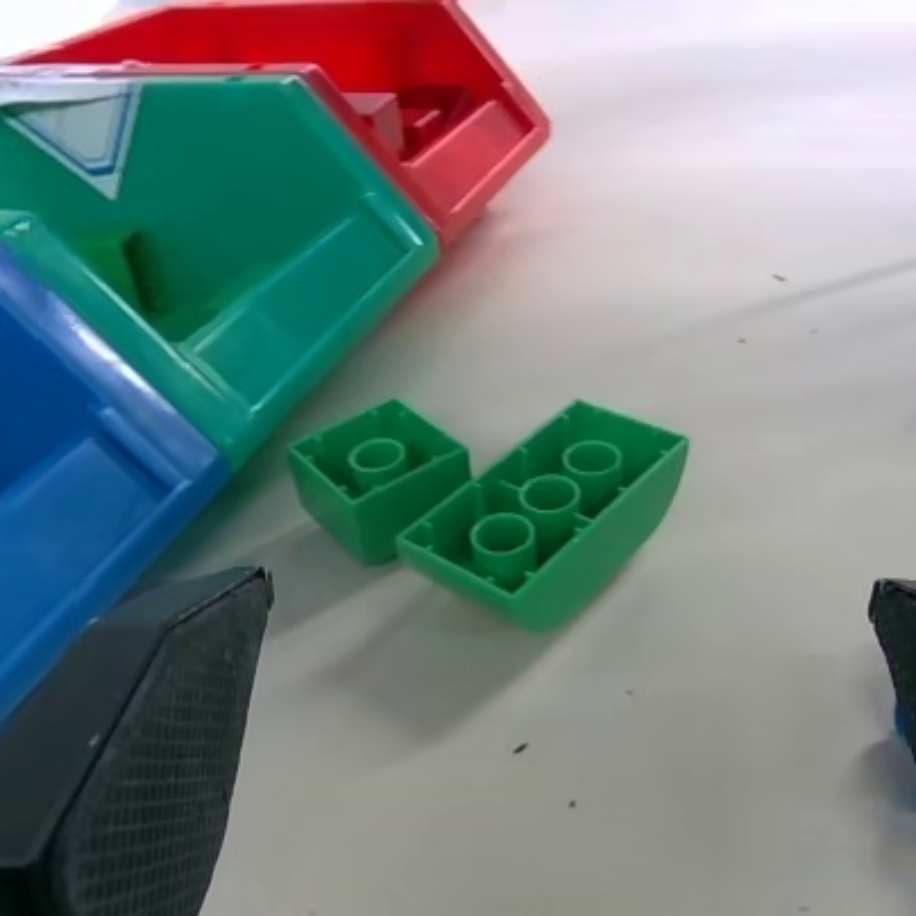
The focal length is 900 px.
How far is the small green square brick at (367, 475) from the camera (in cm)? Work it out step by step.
Actual size ~ 3.5 cm
Opposite edges: (320, 524), (423, 419)
Apparent size = sqrt((423 - 320)**2 + (524 - 419)**2) = 147 px
Distance = focal length * actual size / apparent size = 900 * 3.5 / 147 = 21.4 cm
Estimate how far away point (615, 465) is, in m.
0.191
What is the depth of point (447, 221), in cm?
28.4
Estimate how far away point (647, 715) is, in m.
0.166
